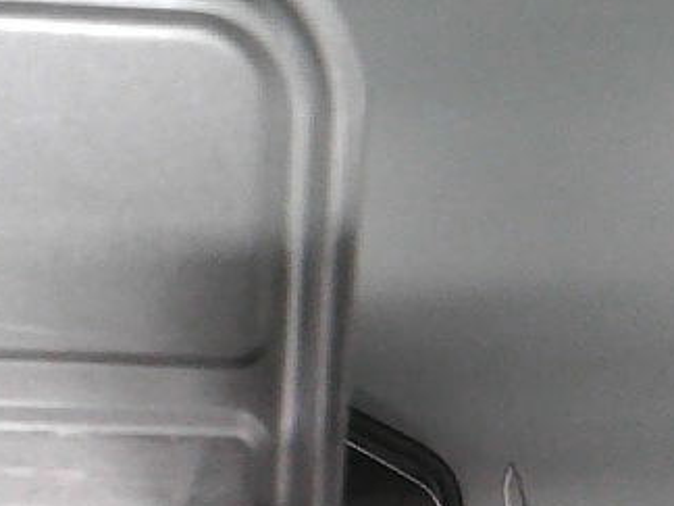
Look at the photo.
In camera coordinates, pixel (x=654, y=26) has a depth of 93.8 centimeters.
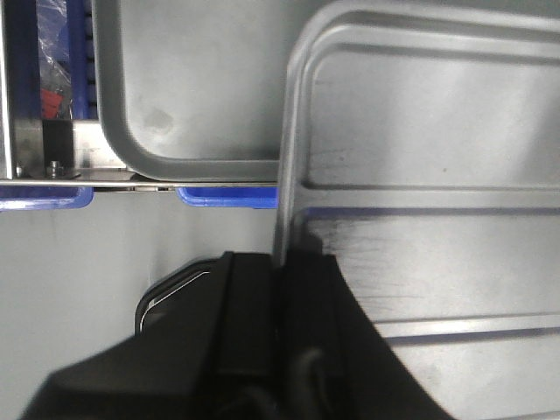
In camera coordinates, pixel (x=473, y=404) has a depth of 17.5 centimeters.
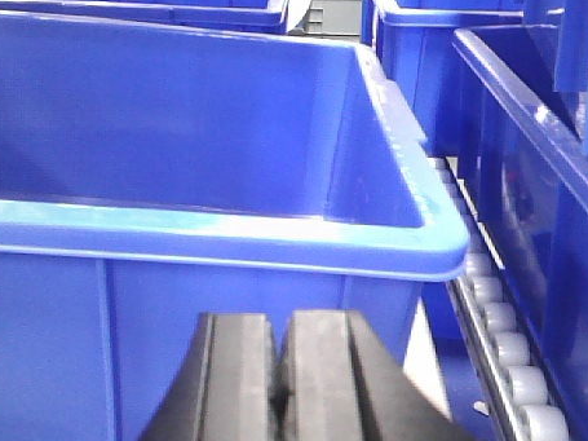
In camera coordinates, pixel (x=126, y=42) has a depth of 54.4 centimeters.
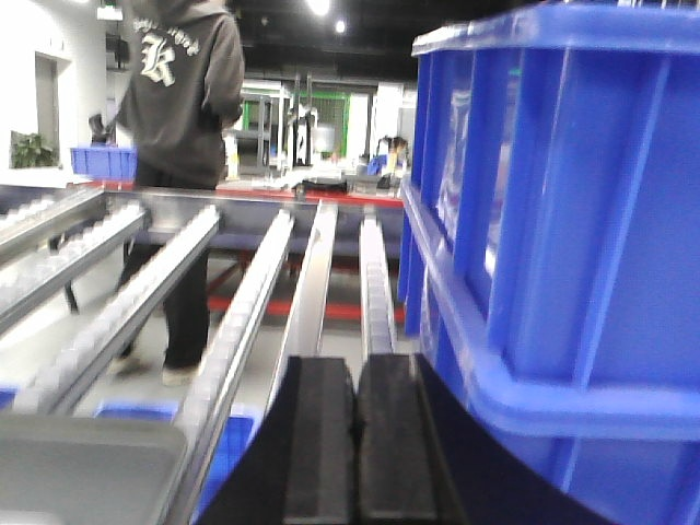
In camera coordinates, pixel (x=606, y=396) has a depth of 26.3 centimeters.
